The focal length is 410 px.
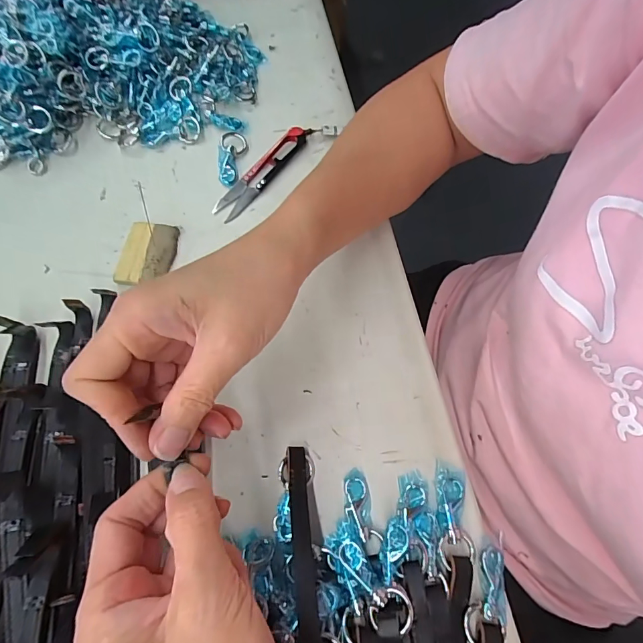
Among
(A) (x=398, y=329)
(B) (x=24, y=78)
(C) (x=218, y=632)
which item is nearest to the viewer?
(C) (x=218, y=632)

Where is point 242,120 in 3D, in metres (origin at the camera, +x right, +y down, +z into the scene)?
(-0.072, -0.181, 0.368)

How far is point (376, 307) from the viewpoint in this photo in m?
0.301

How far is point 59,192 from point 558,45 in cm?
38.3

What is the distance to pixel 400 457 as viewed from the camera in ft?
0.869

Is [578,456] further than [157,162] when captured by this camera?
No

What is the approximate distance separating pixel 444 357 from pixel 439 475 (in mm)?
162

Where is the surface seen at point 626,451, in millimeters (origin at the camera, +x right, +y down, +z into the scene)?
(161, 68, 215)

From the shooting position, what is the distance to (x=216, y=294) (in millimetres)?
189

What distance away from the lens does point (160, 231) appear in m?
0.326

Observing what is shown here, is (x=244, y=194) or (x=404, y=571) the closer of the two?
(x=404, y=571)

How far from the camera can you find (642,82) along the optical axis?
197 millimetres

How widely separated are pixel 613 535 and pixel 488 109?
0.267m

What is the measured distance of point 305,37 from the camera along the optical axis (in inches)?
16.11

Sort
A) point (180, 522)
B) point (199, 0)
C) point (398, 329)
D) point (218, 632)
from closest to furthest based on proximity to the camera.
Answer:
point (218, 632)
point (180, 522)
point (398, 329)
point (199, 0)

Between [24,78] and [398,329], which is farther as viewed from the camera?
[24,78]

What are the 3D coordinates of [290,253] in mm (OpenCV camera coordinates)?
(-16, -35, 211)

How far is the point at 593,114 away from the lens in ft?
0.755

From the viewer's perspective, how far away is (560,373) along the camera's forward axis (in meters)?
0.248

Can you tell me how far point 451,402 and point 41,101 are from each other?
453mm

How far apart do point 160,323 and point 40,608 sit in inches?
6.95

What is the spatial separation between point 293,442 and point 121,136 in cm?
30.8

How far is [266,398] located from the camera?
280 millimetres
